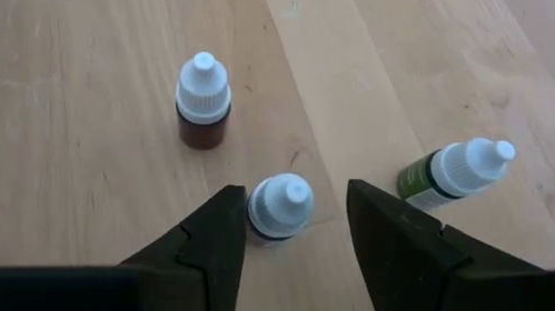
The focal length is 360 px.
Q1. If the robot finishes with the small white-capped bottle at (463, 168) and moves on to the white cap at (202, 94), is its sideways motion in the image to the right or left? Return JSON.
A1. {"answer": "left"}

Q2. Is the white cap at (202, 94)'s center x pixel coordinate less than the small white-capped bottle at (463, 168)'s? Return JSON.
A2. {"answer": "yes"}

